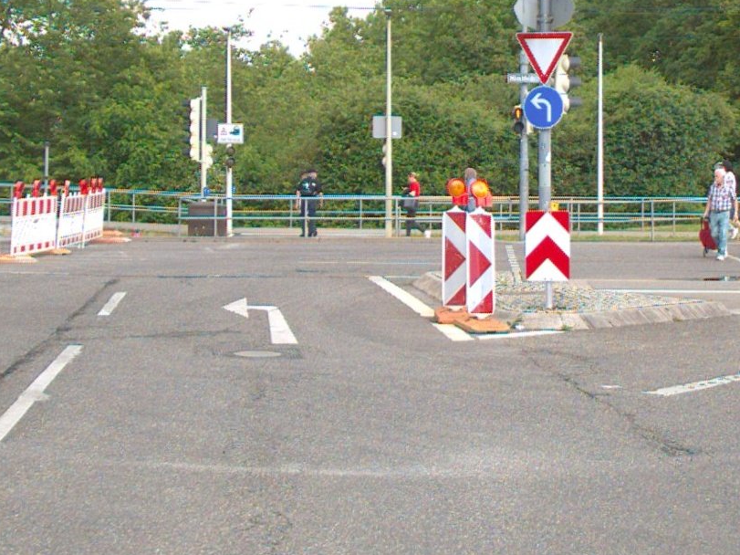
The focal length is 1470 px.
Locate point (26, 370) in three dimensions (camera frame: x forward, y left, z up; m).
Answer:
(12.15, 2.77, -0.71)

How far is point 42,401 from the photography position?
10435 millimetres

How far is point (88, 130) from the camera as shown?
49864mm

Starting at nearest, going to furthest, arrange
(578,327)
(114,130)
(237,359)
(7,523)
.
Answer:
(7,523) < (237,359) < (578,327) < (114,130)

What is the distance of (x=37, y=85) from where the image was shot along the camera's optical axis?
49070 mm

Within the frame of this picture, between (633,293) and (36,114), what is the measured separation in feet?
113

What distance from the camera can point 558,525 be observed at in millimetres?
6860

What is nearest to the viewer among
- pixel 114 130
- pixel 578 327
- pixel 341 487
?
pixel 341 487

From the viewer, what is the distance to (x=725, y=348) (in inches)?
557

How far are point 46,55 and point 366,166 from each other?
11268 millimetres

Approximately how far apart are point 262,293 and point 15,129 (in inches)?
1336

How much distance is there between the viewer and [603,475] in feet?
26.5

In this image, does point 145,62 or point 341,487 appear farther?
point 145,62

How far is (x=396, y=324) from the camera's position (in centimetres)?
1631

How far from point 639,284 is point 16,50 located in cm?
3888

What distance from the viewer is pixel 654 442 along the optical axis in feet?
29.9

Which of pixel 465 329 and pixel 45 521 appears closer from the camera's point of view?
pixel 45 521

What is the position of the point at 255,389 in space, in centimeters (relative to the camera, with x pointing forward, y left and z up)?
(1130, 87, -80)

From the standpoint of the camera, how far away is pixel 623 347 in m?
14.2

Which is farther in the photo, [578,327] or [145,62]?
[145,62]

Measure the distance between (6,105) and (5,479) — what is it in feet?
144

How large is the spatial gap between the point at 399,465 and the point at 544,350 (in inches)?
233

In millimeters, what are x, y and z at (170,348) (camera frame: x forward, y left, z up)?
(13860, 1847, -621)
